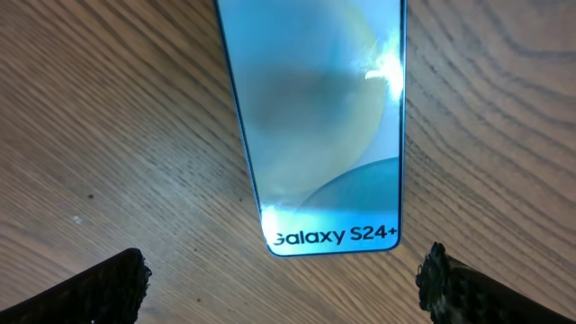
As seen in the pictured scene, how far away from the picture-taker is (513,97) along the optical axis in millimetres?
134

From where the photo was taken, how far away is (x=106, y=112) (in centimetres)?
15.0

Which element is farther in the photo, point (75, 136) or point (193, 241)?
point (193, 241)

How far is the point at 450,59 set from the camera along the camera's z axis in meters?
0.129

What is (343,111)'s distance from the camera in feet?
0.431

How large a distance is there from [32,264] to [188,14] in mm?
201

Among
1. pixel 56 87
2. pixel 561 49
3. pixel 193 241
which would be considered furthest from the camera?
pixel 193 241

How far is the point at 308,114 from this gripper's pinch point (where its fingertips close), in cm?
6.8

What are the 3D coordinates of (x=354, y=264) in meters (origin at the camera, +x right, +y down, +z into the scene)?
(0.040, 0.063, 0.180)

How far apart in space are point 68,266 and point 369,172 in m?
0.208

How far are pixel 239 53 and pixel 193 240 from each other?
11.7 cm

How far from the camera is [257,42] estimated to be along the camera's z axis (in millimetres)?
122

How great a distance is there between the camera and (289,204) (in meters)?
0.154

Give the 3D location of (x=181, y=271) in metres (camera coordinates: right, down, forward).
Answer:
(-0.071, 0.072, 0.192)

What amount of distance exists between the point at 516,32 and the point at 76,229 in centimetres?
25.9

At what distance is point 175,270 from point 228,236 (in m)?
0.049

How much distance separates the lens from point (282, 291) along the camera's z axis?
0.634ft

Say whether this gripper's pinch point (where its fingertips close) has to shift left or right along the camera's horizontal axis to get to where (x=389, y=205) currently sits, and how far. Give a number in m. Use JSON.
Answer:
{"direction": "right", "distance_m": 0.053}

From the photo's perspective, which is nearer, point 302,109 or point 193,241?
point 302,109

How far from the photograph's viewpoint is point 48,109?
5.94 inches

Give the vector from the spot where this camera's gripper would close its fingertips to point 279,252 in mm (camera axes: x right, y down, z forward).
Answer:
(-4, 18, 73)

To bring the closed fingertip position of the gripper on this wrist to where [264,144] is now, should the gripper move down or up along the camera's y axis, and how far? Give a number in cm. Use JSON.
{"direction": "up", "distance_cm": 4.2}

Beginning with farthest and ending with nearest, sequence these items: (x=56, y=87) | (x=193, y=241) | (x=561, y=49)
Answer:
(x=193, y=241)
(x=56, y=87)
(x=561, y=49)

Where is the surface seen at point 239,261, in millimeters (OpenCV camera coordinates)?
(-31, 63, 185)

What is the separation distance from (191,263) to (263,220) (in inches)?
2.59

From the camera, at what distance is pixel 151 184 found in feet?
0.545
